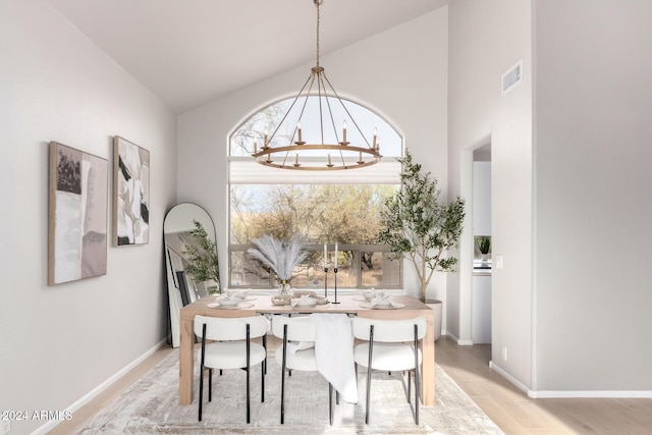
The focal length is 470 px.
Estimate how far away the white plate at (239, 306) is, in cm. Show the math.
Edge pixels: (207, 305), (253, 305)
True size ≈ 36.6 cm
Apparent size = 253 - 207 = 46 px
Distance from the camera = focal length * true size / apparent size = 470 * 36.6 / 46 = 374.0 cm
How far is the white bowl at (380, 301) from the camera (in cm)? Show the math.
Edge pixels: (370, 302), (391, 301)
True size ≈ 16.6 cm
Apparent size = sqrt((391 - 370)^2 + (302 - 301)^2) = 21 px
Distance from the camera = focal length * true size / apparent size = 470 * 16.6 / 21 = 371.5 cm
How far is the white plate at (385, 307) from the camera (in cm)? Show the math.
Edge pixels: (359, 306), (404, 306)
True size ≈ 35.6 cm
Apparent size = 404 - 359 = 45 px
Distance from the camera = focal length * true size / apparent size = 470 * 35.6 / 45 = 371.8 cm
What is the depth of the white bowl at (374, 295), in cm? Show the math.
Edge pixels: (364, 298), (384, 292)
True size ≈ 18.3 cm
Apparent size = sqrt((384 - 364)^2 + (298 - 292)^2) = 21 px
Distance from the camera = focal length * true size / apparent size = 470 * 18.3 / 21 = 409.6 cm
